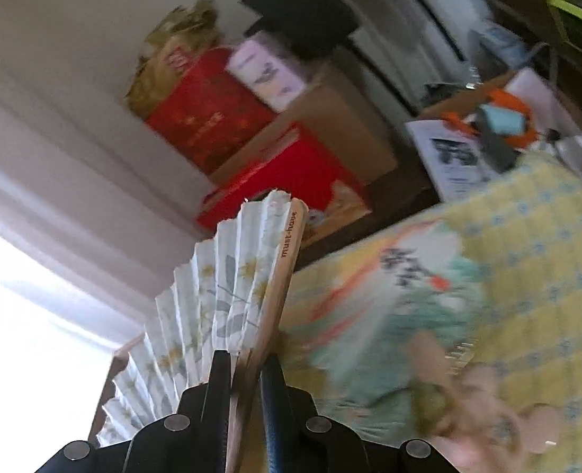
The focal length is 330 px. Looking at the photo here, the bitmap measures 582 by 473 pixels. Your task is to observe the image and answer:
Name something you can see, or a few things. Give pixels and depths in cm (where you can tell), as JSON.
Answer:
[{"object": "wooden guard", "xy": [250, 390]}, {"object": "cluttered side table", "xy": [488, 135], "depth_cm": 52.8}, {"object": "pale tassel", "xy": [509, 416]}]

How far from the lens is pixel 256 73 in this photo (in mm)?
633

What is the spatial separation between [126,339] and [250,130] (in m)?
0.510

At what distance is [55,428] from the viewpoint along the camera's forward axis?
1.374 feet

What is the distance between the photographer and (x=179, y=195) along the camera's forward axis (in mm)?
714

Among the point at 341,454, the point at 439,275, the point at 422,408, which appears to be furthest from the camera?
the point at 439,275

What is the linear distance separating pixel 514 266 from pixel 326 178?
0.454m

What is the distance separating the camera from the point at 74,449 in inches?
2.01

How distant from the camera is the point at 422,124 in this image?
0.636 meters

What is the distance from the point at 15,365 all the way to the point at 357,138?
835 mm

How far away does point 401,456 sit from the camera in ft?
0.198

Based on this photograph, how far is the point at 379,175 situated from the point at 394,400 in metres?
0.610

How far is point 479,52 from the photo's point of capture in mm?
776

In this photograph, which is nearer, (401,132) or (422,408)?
(422,408)

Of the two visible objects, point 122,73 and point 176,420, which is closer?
point 176,420

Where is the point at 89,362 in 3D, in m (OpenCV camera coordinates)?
(-0.393, 0.242, 0.516)

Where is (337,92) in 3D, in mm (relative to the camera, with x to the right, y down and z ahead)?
(102, -295, 618)

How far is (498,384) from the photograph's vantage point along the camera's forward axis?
0.644ft
